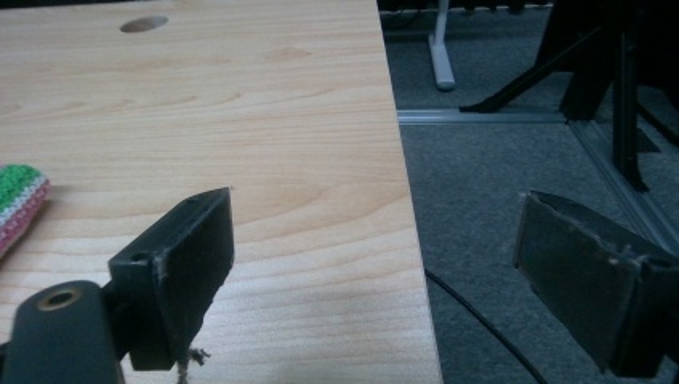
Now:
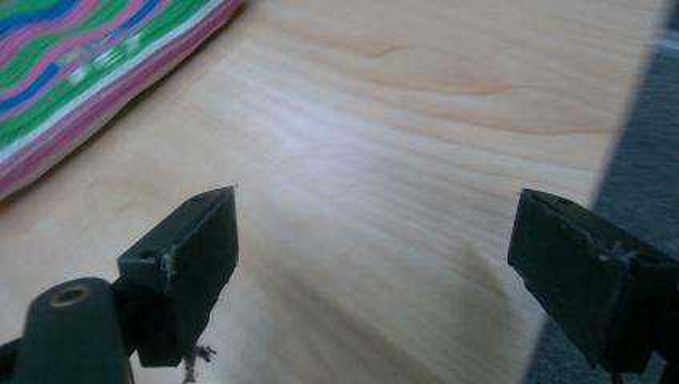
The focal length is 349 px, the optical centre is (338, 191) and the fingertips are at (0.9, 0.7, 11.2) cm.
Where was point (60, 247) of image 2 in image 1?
out of view
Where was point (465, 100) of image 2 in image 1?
[296, 212]
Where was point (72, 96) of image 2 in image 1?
out of view
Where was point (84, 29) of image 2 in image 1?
out of view
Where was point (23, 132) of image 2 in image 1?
out of view
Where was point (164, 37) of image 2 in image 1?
out of view
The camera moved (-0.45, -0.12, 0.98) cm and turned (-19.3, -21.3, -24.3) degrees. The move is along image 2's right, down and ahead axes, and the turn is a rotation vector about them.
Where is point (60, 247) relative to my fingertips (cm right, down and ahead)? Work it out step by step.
Match in image 1: out of view, so can't triangulate
Depth ≈ 13.2 cm
Right of the camera ≈ -10.7 cm
Down from the camera ≈ 2.1 cm
From the fingertips = (right, down, depth) − fingertips = (-10.7, 2.1, 13.2) − (0.9, 0.7, 11.2) = (-11.6, 1.4, 2.0) cm
Between the fingers? no
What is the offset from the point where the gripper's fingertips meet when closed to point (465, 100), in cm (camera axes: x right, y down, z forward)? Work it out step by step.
Match in image 1: (296, 212)
Lens distortion: small
With the camera's turn undone = (296, 212) rotated by (19.3, 21.3, 24.3) degrees = (447, 101)
Parallax in x = 447 − 465 = -18 px
Pixels from centre = 447 − 338 = 109 px
Depth = (focal length × move right − pixels from centre × move ahead) ÷ parallax = (349 × (-0.45) − 109 × 0.98) ÷ (-18) = (-157.05 − 106.82) ÷ (-18) = -263.87 ÷ (-18) = 14.7 cm
Right of the camera = (x − centre x) × depth ÷ focal length = (465 − 338) × 14.7 ÷ 349 = 5.3 cm
Down from the camera = (y − centre y) × depth ÷ focal length = (100 − 191) × 14.7 ÷ 349 = -3.8 cm
From the fingertips = (right, down, depth) − fingertips = (5.3, -3.8, 14.7) − (0.9, 0.7, 11.2) = (4.4, -4.5, 3.5) cm
Between the fingers? no
